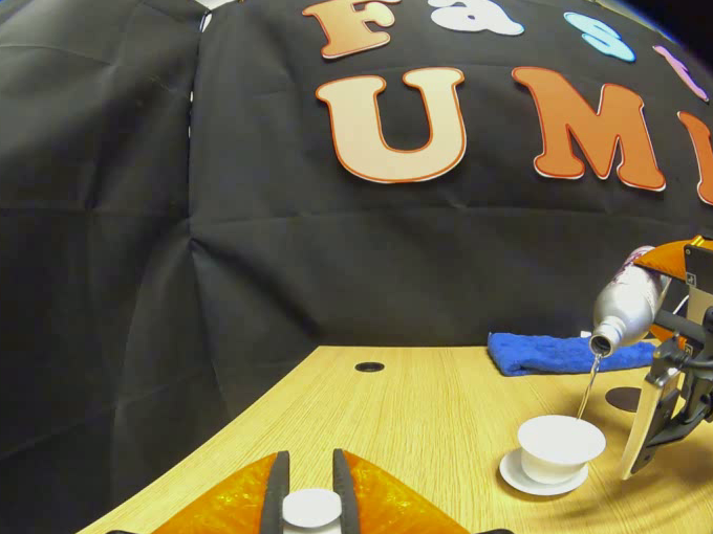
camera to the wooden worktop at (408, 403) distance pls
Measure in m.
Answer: 0.445
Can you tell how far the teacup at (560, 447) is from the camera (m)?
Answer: 0.206
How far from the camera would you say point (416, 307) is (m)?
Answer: 0.712
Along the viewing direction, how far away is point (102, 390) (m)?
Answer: 0.376
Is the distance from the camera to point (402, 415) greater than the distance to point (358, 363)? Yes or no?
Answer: no
